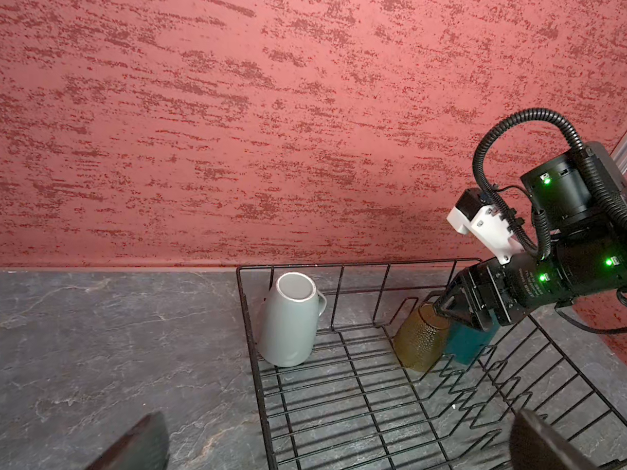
[request] Give me the range from the camera to pixel (216, 345). Use centimetres. Number only.
[reply] 51.2
[request] Is distance camera to pixel (7, 372) smaller than 84 centimetres? Return a boolean.
[reply] true
[request] Please compute the straight-line distance between pixel (611, 417) and pixel (282, 85). Use centimetres. Number only.
[reply] 74.2
[request] Tell me the distance from the viewpoint to pixel (191, 94). Use centimetres. Number only.
[reply] 47.1
